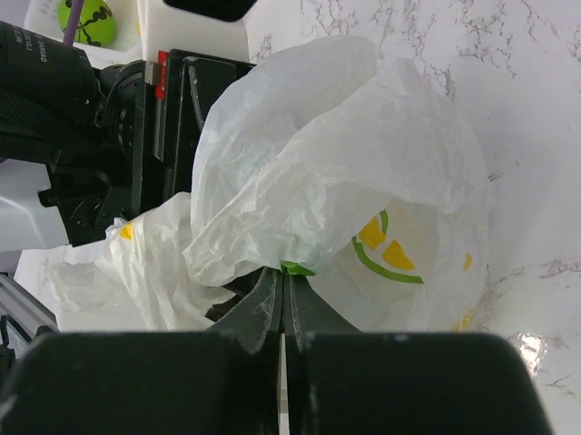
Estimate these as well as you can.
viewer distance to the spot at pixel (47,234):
24.5 centimetres
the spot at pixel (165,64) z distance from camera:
15.8 centimetres
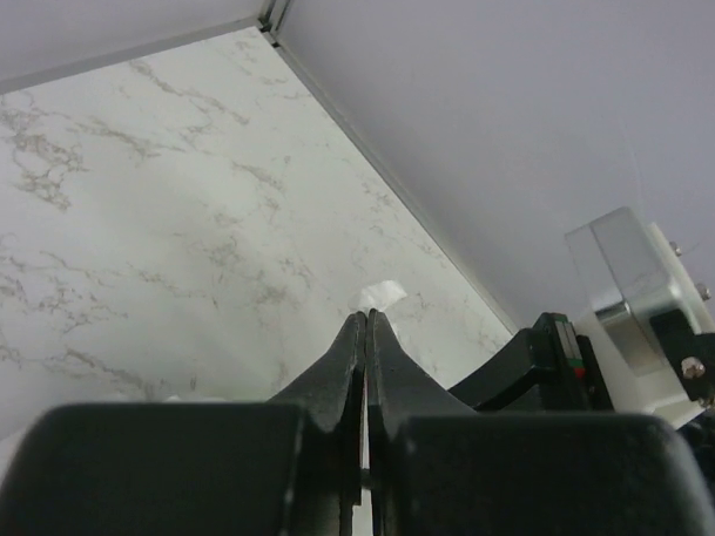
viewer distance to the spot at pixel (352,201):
63.3 centimetres
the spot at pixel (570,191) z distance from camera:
57.5 centimetres
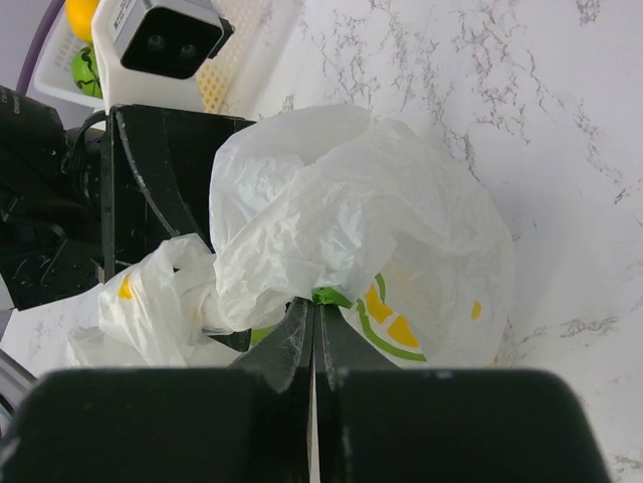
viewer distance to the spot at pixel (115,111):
18.1 centimetres
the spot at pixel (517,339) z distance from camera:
31.8 centimetres
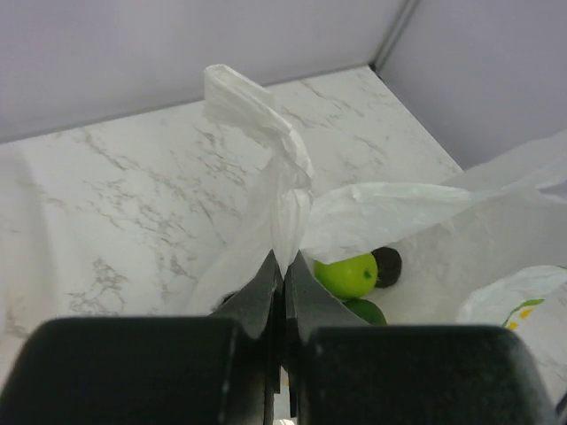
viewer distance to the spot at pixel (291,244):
13.5 centimetres
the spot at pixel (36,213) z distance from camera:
44.1 centimetres
